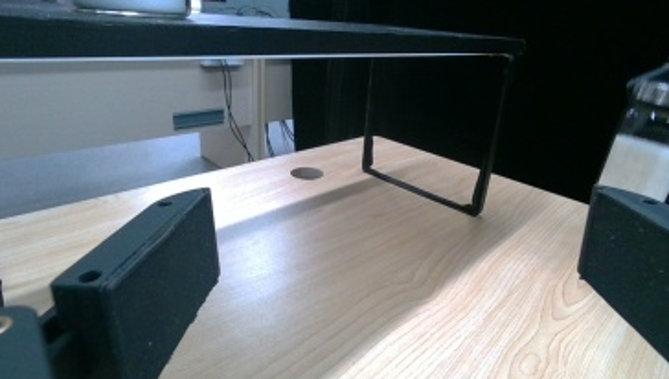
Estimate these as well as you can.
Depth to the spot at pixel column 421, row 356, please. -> 0.351 m, roughly.
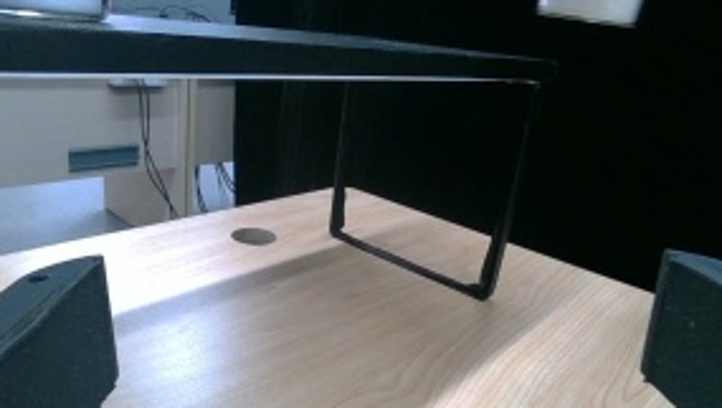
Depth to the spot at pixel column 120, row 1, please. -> 2.215 m, roughly.
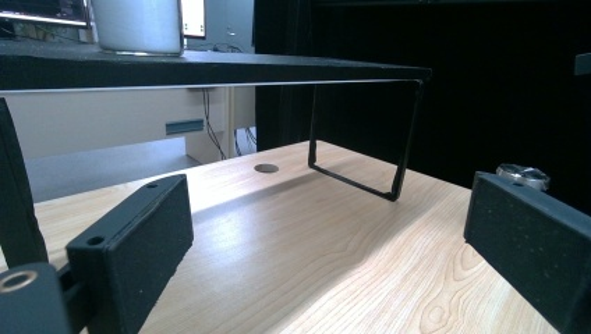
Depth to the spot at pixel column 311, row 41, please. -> 1.807 m, roughly.
